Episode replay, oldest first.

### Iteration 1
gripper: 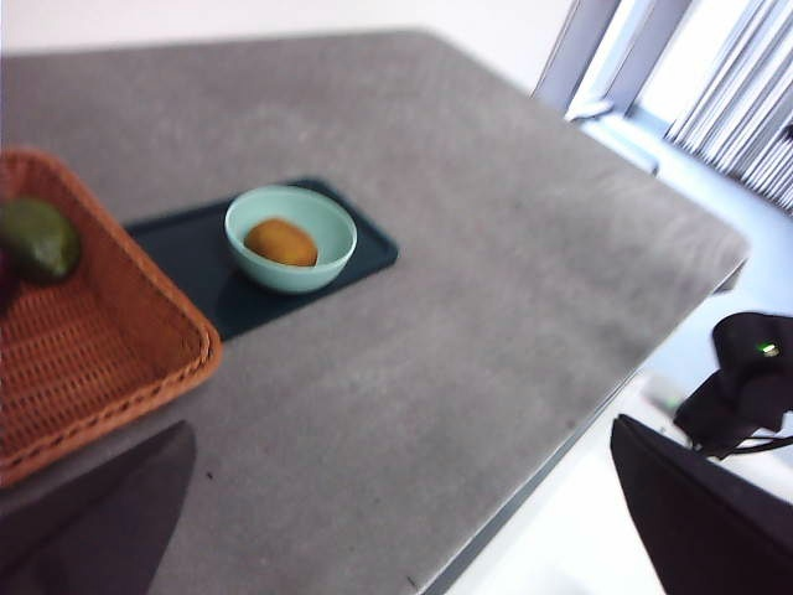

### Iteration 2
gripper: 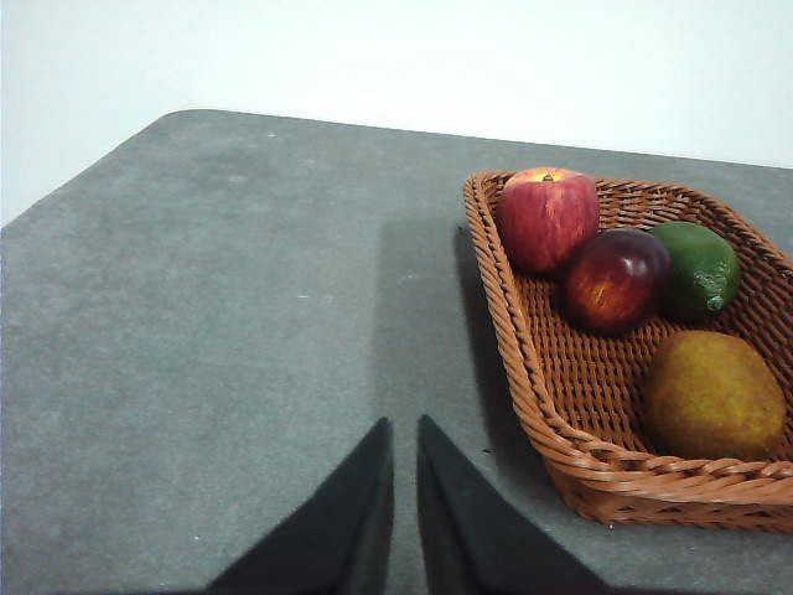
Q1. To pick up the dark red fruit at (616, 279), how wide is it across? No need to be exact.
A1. 7 cm.

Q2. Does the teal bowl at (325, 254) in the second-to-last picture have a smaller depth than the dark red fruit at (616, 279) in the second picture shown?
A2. No.

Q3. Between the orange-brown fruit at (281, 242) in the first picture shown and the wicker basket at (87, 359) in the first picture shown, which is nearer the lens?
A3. The wicker basket.

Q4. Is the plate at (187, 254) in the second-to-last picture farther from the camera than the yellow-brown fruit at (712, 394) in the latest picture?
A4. Yes.

